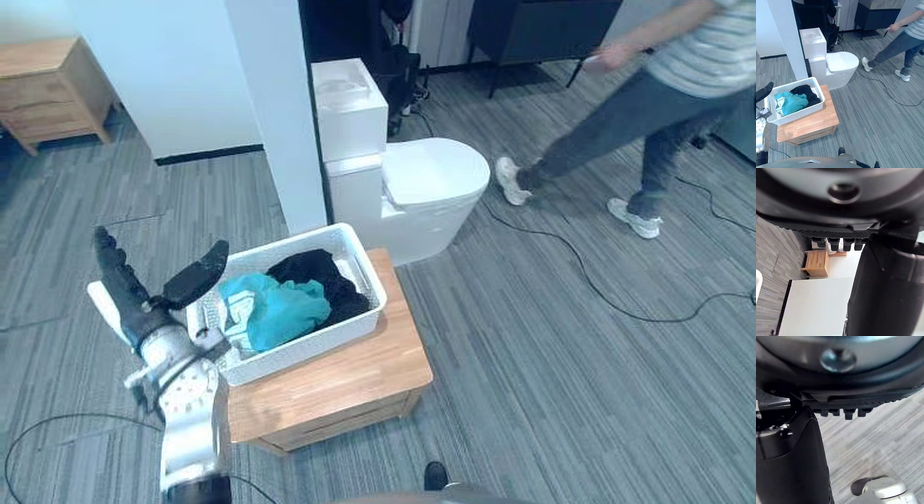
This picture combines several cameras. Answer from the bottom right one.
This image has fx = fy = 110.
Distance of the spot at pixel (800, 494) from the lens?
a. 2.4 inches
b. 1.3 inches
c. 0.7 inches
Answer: a
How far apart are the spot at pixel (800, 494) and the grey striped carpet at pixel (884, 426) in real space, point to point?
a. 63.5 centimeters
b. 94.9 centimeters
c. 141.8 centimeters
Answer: a
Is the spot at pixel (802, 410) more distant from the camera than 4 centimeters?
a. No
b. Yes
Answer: b
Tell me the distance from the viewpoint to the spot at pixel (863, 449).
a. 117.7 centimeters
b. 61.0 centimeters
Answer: b
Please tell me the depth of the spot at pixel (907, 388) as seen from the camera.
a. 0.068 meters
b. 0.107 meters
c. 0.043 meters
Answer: a
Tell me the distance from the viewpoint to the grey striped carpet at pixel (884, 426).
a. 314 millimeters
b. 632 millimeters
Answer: b
